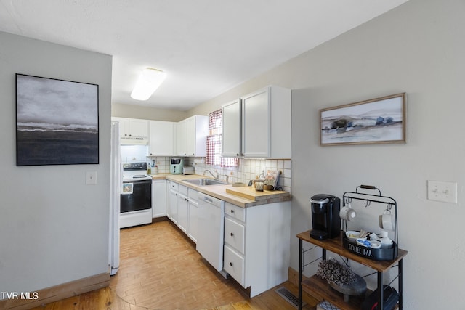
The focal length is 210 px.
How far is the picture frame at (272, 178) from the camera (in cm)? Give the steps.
Edge pixels: (275, 170), (268, 190)
Physical span ≈ 25.0 cm
Span in the image = √((275 − 268)² + (190 − 170)²) = 21 px
Depth = focal length × physical span ÷ span in the image = 210 × 25.0 ÷ 21 = 250.0 cm
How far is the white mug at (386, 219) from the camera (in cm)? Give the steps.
Edge pixels: (386, 208), (386, 230)
Physical span ≈ 13.7 cm
Span in the image = 230 − 208 = 22 px
Depth = focal length × physical span ÷ span in the image = 210 × 13.7 ÷ 22 = 130.8 cm
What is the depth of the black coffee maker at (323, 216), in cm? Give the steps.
Edge pixels: (324, 193), (324, 239)
Physical span ≈ 37.3 cm
Span in the image = 239 − 193 = 46 px
Depth = focal length × physical span ÷ span in the image = 210 × 37.3 ÷ 46 = 170.3 cm
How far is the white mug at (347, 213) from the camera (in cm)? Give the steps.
Edge pixels: (347, 204), (347, 221)
Physical span ≈ 11.9 cm
Span in the image = 221 − 204 = 17 px
Depth = focal length × physical span ÷ span in the image = 210 × 11.9 ÷ 17 = 147.0 cm
